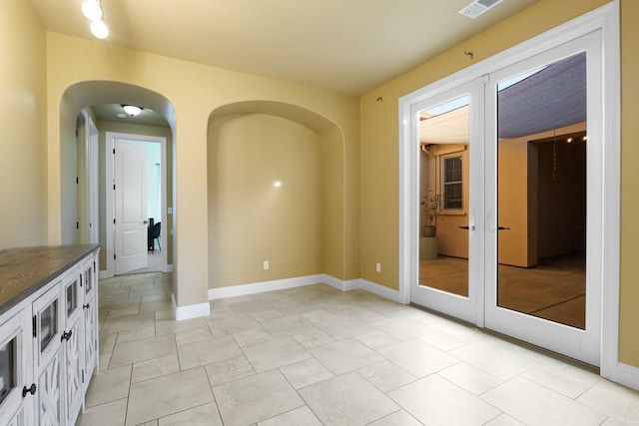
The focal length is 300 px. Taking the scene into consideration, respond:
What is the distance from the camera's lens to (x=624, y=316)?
6.70ft

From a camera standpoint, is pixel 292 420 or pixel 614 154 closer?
pixel 292 420

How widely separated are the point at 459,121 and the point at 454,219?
1.09m

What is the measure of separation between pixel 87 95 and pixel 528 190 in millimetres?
4600

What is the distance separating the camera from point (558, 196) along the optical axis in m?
2.63

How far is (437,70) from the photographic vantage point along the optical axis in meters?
3.35

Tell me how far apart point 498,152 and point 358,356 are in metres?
2.26

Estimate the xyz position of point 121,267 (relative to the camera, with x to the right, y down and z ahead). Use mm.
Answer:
(-3546, 983, 5453)

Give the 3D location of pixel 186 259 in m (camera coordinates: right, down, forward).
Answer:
(-1.50, 0.53, 3.43)

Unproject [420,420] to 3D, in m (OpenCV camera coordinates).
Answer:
(0.57, 1.17, 1.72)

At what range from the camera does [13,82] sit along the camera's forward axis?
2.08 meters

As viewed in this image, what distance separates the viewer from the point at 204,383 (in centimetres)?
210

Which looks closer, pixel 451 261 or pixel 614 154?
pixel 614 154

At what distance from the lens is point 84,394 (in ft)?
5.88

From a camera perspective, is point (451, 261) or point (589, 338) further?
point (451, 261)

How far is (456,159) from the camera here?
3.39 m

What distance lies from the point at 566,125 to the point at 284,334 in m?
3.07

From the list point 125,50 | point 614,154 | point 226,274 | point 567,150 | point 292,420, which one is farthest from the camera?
point 226,274

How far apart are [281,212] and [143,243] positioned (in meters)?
3.30

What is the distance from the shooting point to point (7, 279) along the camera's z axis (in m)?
1.16

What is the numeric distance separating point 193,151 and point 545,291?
3.95 meters

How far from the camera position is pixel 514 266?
3.03 metres

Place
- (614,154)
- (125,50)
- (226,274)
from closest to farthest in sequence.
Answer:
(614,154) < (125,50) < (226,274)
